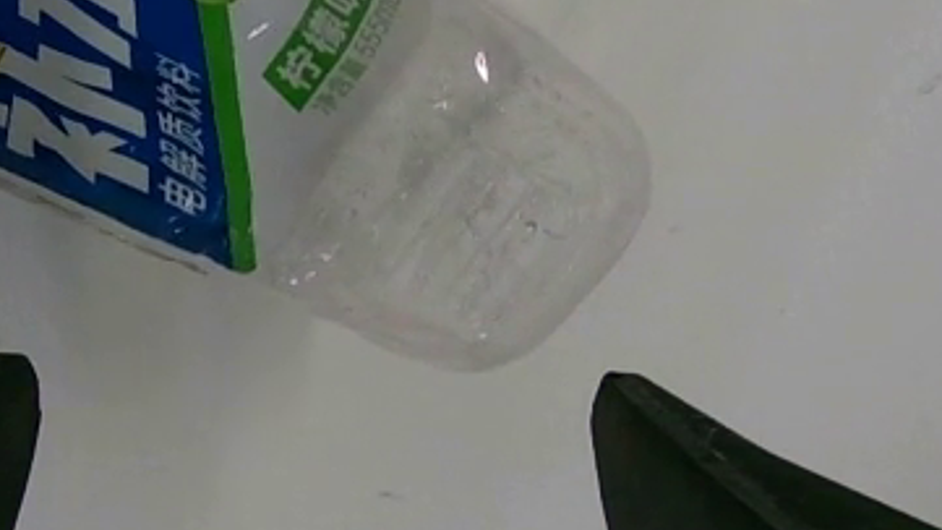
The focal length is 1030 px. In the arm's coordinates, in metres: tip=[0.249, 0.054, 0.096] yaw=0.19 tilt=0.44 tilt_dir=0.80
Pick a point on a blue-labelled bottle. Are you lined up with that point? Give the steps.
Blue-labelled bottle: pixel (129, 27)
Spot straight below the gripper: (261, 291)
Error right in the picture: about -0.016 m
Error up in the picture: about 0.049 m
Picture right, in the arm's axes = (cos(yaw), sin(yaw)) = (cos(0.19), sin(0.19)) = (0.982, 0.189)
Picture up, in the arm's axes = (-sin(yaw), cos(yaw)) = (-0.189, 0.982)
Move = error right * picture right + error up * picture up = -0.016 * (0.982, 0.189) + 0.049 * (-0.189, 0.982) = (-0.025, 0.045) m
Target = tip + move = (0.249, 0.054) + (-0.025, 0.045) = (0.224, 0.099) m
Length of the move = sqrt((-0.025)^2 + 0.045^2) = 0.051 m
Lined up (within 0.02 m)? 0.051 >= 0.02, so no
